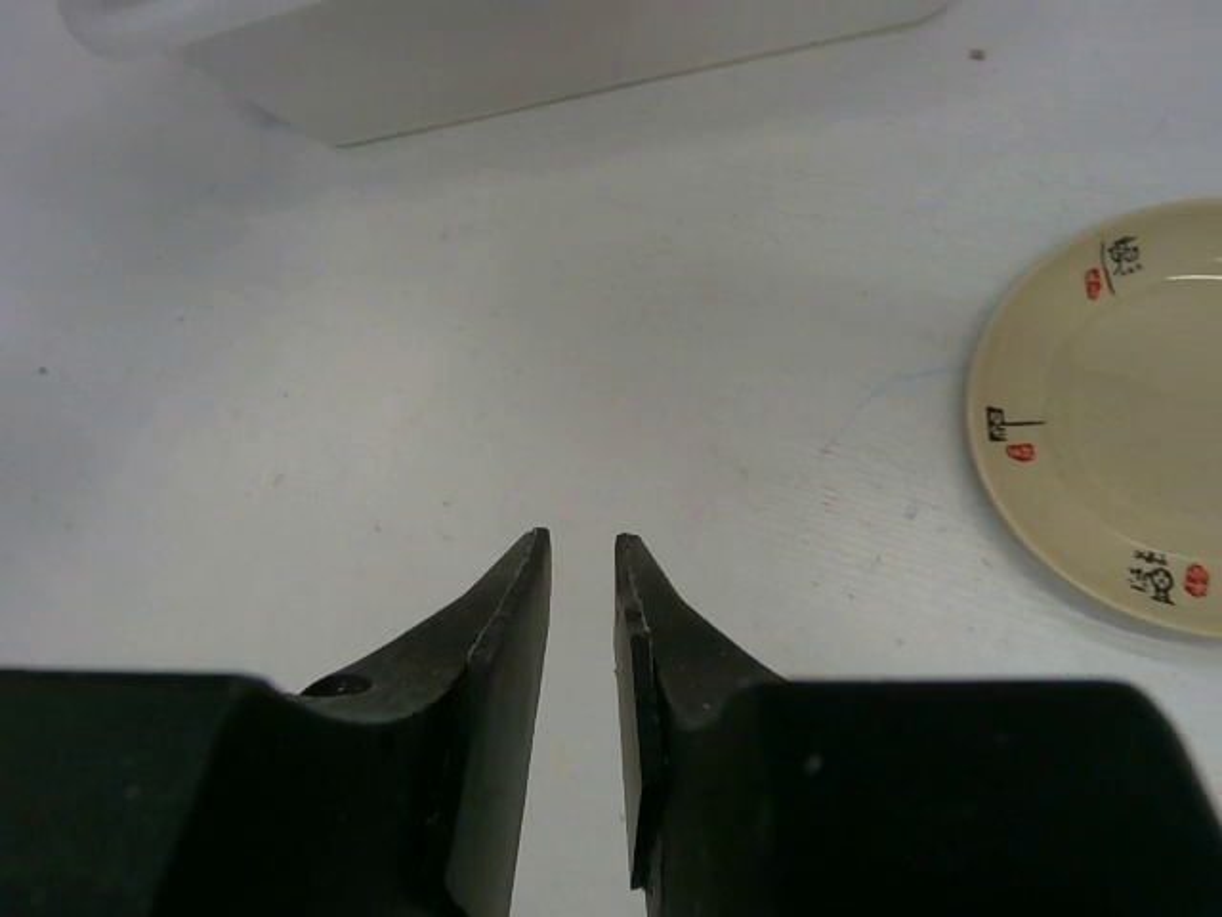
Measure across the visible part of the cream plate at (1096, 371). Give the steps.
Real size ≈ 13.2 cm
Edges: (1095, 230), (1095, 595)
Size in the image = 595 - 230 = 365 px
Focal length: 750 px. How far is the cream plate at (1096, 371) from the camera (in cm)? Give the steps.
Distance from the camera = focal length * real size / size in the image = 750 * 13.2 / 365 = 27.1 cm
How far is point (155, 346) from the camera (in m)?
0.423
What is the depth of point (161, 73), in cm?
47.1
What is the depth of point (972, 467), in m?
0.279
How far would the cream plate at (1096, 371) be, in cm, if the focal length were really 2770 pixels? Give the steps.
Distance from the camera = focal length * real size / size in the image = 2770 * 13.2 / 365 = 100.2 cm
